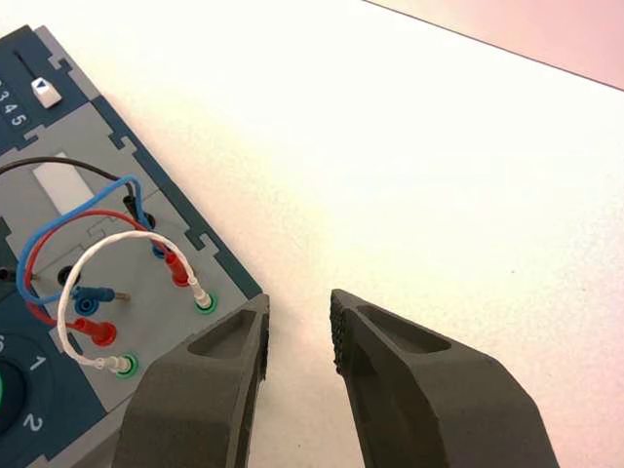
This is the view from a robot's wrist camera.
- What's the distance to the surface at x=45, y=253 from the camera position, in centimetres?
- Roughly 25.2 centimetres from the viewpoint.
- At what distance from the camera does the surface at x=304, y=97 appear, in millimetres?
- Somewhere near 322 millimetres.
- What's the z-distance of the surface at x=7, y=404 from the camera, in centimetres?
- Estimated at 20.4 centimetres.
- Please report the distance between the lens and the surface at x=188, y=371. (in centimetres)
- Approximately 7.8 centimetres.
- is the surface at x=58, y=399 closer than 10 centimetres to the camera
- No.
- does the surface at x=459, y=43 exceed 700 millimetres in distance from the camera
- No.
